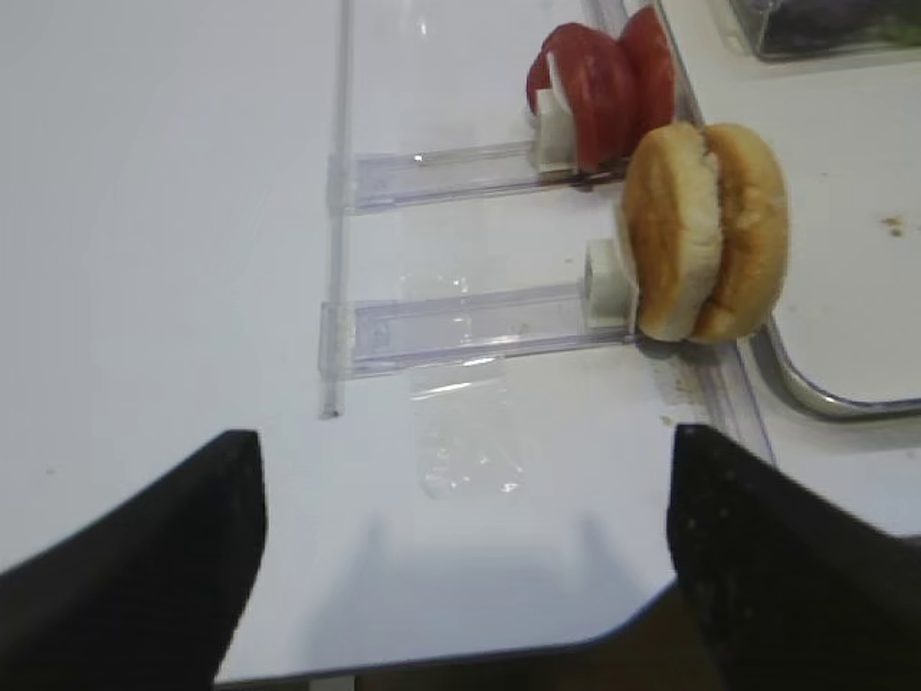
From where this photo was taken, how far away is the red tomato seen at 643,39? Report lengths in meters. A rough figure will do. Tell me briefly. About 0.34 m.
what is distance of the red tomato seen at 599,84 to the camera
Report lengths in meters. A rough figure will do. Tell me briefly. 0.34 m or so.
